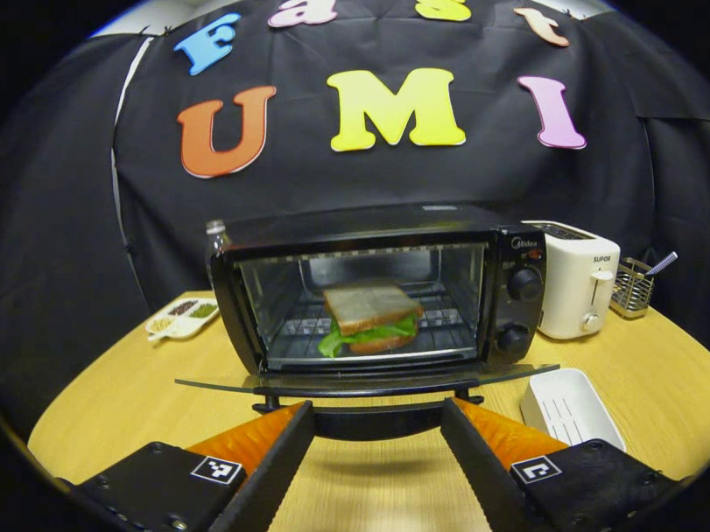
Camera-to-sandwich at (372, 315) range? [m] Format: JSON
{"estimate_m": 0.310}
Tell me how far into the scene the white toaster at (578, 284) sits, measured from the camera. [m] Format: JSON
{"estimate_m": 0.280}
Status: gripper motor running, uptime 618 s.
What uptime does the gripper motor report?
The gripper motor reports an uptime of 618 s.
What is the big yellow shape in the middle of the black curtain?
It is a letter M.
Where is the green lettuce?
Between the slices of bread.
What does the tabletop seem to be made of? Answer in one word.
Wood
Find the distance between the dark door handle at (372, 422) and the camera. [m] Format: JSON
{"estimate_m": 0.124}
